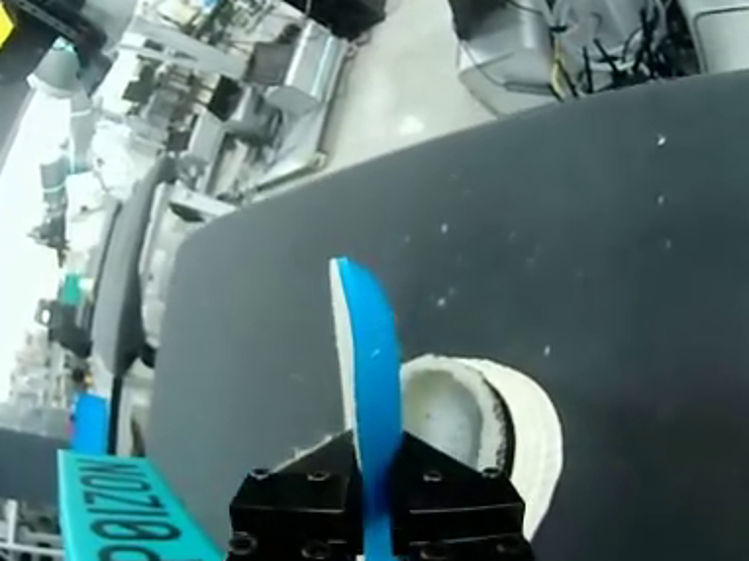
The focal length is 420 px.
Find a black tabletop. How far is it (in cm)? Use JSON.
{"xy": [677, 259], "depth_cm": 13.3}
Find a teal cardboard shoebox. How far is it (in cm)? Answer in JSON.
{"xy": [128, 544], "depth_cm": 29.0}
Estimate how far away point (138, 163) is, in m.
4.040
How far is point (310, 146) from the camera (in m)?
1.805
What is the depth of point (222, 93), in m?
2.089
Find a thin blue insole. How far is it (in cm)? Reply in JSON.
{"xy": [363, 375], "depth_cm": 9.7}
